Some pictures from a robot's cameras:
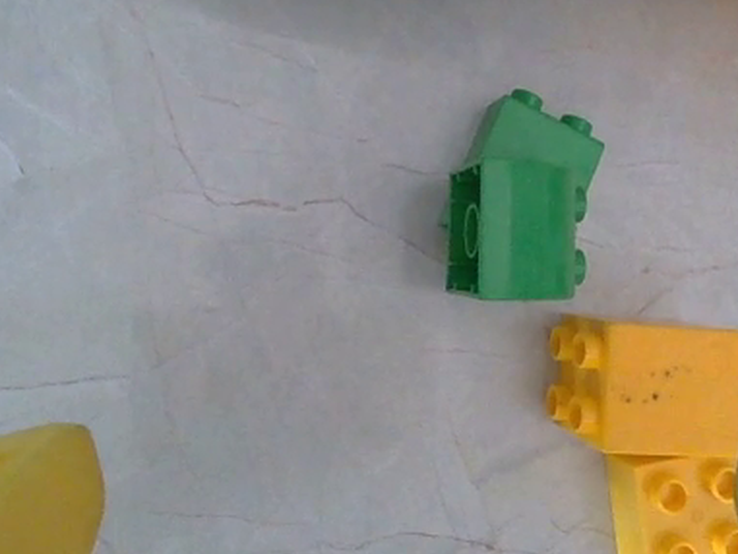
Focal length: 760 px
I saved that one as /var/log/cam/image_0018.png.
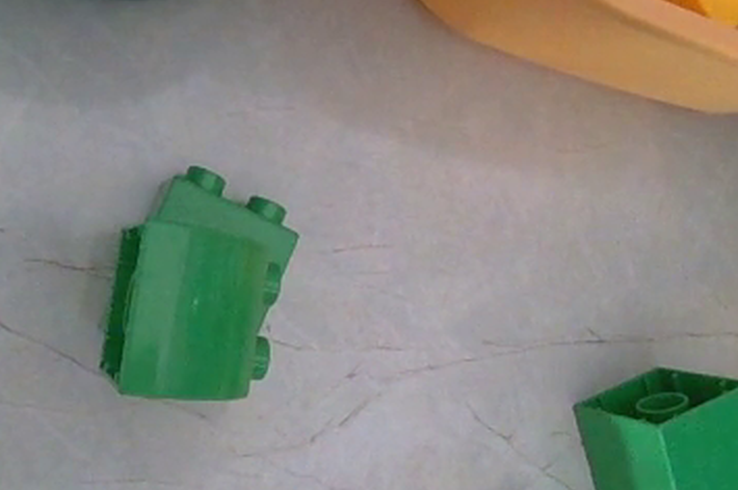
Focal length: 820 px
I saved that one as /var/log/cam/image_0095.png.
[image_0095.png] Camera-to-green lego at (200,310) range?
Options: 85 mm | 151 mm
151 mm
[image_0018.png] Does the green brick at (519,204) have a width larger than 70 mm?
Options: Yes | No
No
